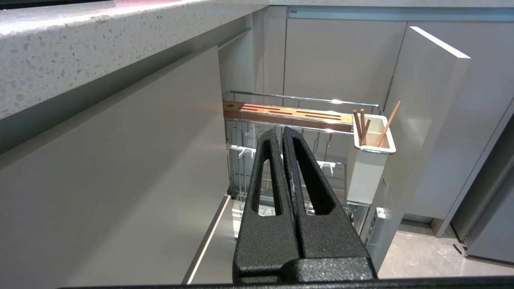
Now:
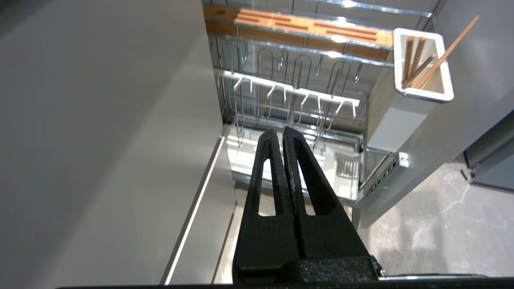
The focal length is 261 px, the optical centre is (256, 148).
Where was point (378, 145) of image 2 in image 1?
[355, 198]
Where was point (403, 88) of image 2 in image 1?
[360, 145]
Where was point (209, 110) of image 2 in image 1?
[219, 164]
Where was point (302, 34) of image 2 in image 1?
[288, 117]
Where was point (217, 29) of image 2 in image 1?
[228, 115]
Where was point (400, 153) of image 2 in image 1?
[377, 208]
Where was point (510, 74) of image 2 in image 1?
[423, 130]
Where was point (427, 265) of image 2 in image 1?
out of view
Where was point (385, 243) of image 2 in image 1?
out of view
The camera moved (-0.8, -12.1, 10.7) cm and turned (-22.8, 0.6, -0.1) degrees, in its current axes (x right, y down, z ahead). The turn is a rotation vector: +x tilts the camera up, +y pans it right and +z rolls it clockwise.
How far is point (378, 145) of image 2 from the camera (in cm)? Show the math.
Same point in image 1: (355, 198)
Lens distortion: small
Without the rotation = (355, 198) rotated by (22.8, -0.6, 0.1) degrees = (352, 93)
Disparity in y = 93 - 145 = -52 px
Pixels from centre = 93 - 148 = -55 px
Depth = (focal length * move down - pixels from centre * move ahead) / disparity = (261 * (-12.1) - (-55) * 10.7) / (-52) = (-3158.1 - (-588.5)) / (-52) = -2569.6 / (-52) = 49.4 cm
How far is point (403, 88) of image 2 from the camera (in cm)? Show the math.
Same point in image 1: (360, 145)
Lens distortion: small
Without the rotation = (360, 145) rotated by (22.8, -0.6, 0.1) degrees = (366, 35)
Disparity in y = 35 - 88 = -53 px
Pixels from centre = 35 - 148 = -113 px
Depth = (focal length * move down - pixels from centre * move ahead) / disparity = (261 * (-12.1) - (-113) * 10.7) / (-53) = (-3158.1 - (-1209.1)) / (-53) = -1949 / (-53) = 36.8 cm
